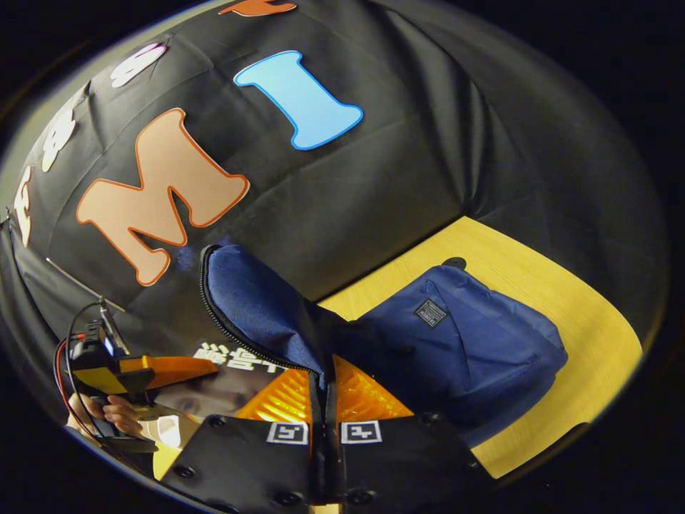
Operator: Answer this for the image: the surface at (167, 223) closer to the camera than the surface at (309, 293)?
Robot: Yes.
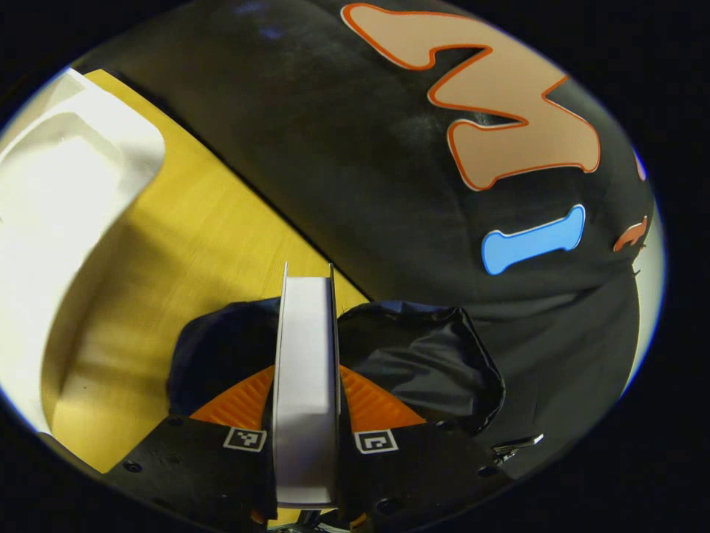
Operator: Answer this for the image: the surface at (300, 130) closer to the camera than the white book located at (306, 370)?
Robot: No.
